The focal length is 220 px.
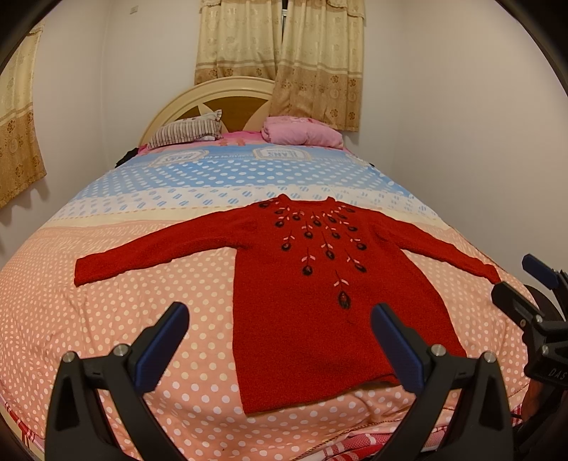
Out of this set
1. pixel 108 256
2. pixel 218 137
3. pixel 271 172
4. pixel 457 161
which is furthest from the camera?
pixel 218 137

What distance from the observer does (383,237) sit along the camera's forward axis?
42.0 cm

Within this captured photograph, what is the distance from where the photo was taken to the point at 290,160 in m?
0.916

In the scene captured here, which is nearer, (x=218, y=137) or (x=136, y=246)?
(x=136, y=246)

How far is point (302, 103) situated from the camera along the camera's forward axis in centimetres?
144.8

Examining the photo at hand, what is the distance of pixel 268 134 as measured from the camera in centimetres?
126.5

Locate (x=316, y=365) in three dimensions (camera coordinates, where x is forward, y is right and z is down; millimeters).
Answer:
(204, 41, 134)

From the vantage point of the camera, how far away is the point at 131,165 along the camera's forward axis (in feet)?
2.971

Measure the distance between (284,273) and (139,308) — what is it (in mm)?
218

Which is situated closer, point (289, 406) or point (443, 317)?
point (289, 406)

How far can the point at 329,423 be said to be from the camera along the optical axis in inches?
6.60

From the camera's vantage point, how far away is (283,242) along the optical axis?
0.390 meters

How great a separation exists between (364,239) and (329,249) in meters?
0.089

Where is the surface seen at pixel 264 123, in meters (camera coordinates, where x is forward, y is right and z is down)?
(1.457, -0.105, -0.881)

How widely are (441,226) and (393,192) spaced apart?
0.754ft

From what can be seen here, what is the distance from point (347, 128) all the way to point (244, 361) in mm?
1860

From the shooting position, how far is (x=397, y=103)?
146.6 centimetres

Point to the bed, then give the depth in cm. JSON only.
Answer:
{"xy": [107, 319], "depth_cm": 21.9}
